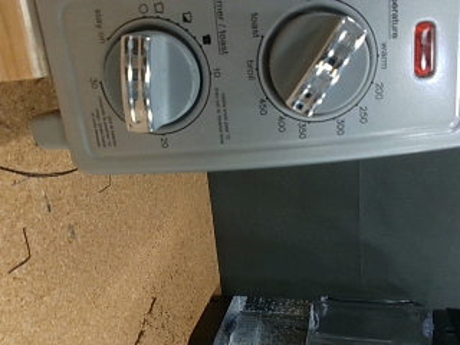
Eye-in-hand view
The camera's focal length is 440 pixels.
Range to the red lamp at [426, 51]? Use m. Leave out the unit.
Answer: 0.158
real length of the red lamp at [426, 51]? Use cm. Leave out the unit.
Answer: 1.9
